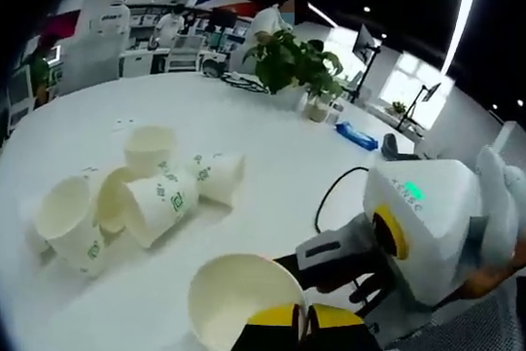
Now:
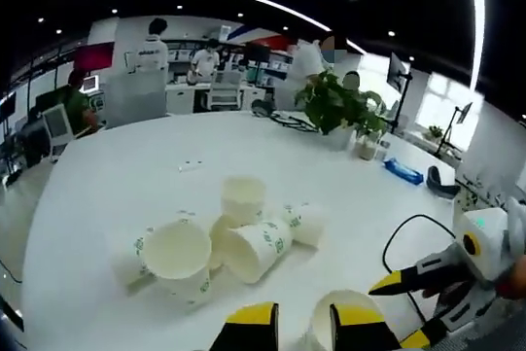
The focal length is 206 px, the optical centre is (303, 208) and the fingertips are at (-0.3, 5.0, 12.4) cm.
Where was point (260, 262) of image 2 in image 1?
[147, 220]
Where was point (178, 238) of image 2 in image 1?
[65, 195]
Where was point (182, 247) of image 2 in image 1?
[70, 205]
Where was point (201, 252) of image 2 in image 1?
[81, 209]
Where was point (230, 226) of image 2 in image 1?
[126, 179]
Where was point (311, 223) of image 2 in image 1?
[222, 176]
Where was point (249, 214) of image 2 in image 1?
[150, 165]
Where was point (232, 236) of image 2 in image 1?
[125, 192]
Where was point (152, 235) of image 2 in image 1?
[48, 195]
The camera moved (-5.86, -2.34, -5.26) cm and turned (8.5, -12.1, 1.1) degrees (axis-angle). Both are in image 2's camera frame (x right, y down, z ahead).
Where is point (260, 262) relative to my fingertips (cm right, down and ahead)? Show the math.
Match in image 1: (147, 220)
Lens distortion: too large to triangulate
Depth ≈ 22.1 cm
Right of the camera ≈ -4.8 cm
Down from the camera ≈ 6.0 cm
Offset = (right, down, depth) - fingertips = (-4.8, 6.0, 22.1) - (-0.3, 5.0, 12.4) = (-4.5, 1.0, 9.7) cm
Between the fingers? no
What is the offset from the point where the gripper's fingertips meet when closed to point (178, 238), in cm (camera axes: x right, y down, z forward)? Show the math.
Match in image 1: (65, 195)
Lens distortion: too large to triangulate
Depth ≈ 18.4 cm
Right of the camera ≈ -13.0 cm
Down from the camera ≈ 3.2 cm
Offset = (right, down, depth) - fingertips = (-13.0, 3.2, 18.4) - (-0.3, 5.0, 12.4) = (-12.7, -1.8, 6.0) cm
Between the fingers? no
